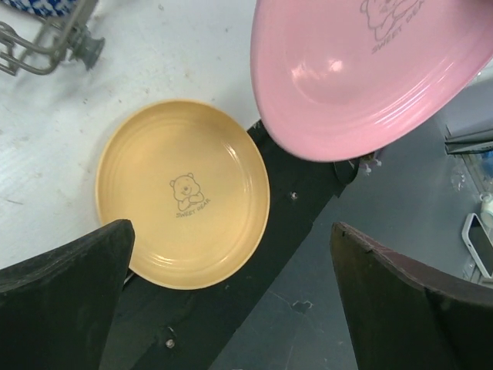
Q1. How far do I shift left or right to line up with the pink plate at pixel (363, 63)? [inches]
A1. right by 3.2 inches

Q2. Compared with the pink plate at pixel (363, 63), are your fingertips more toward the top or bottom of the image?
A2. bottom

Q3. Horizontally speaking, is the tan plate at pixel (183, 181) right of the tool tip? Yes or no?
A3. no

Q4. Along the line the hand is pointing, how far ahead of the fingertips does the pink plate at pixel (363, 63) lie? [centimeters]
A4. approx. 11.9 centimeters

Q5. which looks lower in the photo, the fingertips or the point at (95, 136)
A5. the fingertips

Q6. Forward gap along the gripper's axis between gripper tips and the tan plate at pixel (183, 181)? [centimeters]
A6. approx. 16.0 centimeters

